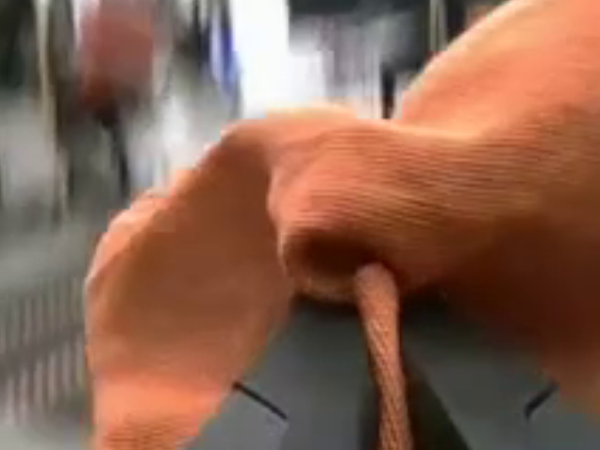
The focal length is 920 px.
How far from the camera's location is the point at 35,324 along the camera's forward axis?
12.018 ft

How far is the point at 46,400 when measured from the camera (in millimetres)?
3061

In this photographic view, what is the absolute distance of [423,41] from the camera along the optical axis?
321.9 cm

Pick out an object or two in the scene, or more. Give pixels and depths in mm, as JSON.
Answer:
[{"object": "orange towel", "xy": [386, 210], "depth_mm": 93}]

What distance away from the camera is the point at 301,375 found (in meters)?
0.079

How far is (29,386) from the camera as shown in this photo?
3.159 m

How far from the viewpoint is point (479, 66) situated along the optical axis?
0.364ft

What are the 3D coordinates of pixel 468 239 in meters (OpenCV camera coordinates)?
(0.017, 0.001, 0.095)

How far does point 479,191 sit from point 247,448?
0.041m

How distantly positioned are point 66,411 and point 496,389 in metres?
3.048

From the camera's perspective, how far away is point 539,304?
0.102 meters

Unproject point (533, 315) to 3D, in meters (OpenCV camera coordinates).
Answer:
(0.026, 0.010, 0.103)

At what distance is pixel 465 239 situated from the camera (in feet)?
0.311

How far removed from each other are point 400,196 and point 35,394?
3177mm

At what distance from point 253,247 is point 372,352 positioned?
0.032 meters
